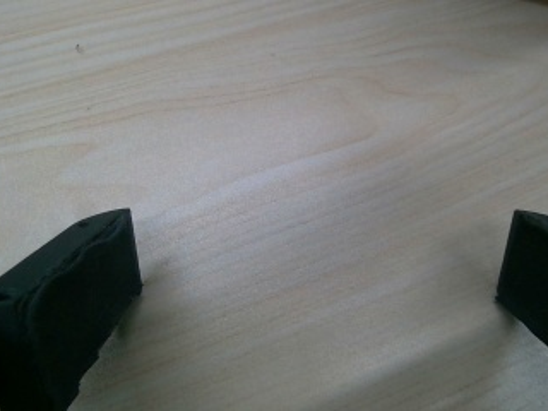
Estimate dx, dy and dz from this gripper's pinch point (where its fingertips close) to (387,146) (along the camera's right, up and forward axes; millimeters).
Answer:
(22, 26, 1)

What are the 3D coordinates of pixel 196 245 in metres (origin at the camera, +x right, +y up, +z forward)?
(-0.021, -0.011, 0.102)

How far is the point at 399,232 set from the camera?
10.1cm

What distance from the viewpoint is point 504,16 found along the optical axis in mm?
139

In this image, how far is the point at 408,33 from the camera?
136mm

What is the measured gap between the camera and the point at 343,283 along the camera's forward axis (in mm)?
96

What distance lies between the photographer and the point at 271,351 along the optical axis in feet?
0.292

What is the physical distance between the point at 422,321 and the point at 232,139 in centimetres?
7.5

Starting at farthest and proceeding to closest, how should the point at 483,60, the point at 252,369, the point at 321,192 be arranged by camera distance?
the point at 483,60
the point at 321,192
the point at 252,369

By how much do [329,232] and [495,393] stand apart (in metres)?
0.054

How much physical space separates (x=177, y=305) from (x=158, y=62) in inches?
3.42

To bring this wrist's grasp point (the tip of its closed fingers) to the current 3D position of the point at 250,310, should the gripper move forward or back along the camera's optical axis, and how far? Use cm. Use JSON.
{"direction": "back", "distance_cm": 2.0}

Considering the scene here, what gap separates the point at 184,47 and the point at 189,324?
0.098 metres

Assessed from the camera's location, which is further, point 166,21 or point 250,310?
point 166,21

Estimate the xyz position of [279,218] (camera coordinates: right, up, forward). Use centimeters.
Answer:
(0.2, -0.4, 10.4)

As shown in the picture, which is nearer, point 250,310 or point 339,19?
point 250,310

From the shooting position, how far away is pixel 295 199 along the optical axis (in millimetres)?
107

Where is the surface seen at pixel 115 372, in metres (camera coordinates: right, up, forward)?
(-0.037, -0.039, 0.088)

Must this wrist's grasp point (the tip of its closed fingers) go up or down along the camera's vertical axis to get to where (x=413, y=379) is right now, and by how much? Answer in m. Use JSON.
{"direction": "down", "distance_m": 0.033}

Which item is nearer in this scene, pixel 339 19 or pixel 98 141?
pixel 98 141

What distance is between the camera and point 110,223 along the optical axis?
78 mm

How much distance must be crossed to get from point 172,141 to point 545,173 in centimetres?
11.4

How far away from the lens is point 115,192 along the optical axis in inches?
4.33

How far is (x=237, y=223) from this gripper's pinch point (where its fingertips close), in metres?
0.025

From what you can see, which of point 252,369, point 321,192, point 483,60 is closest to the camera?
point 252,369

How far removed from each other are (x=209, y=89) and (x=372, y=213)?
68mm

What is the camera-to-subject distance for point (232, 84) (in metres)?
0.127
